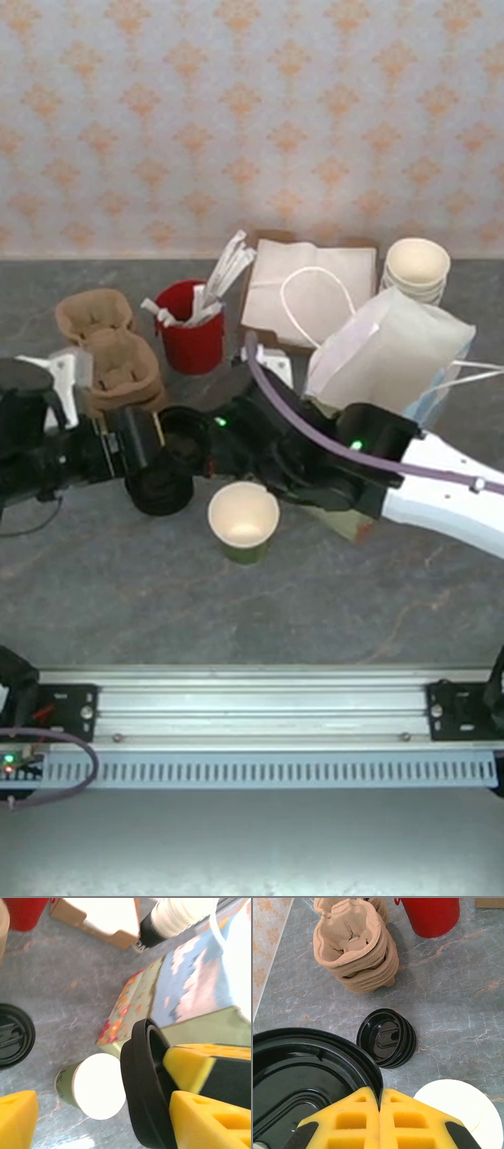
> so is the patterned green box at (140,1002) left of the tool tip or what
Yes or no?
No
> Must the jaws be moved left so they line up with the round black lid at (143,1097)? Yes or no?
No
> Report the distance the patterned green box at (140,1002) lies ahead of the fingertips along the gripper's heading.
Approximately 28.5 centimetres
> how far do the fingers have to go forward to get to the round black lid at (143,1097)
Approximately 1.5 centimetres
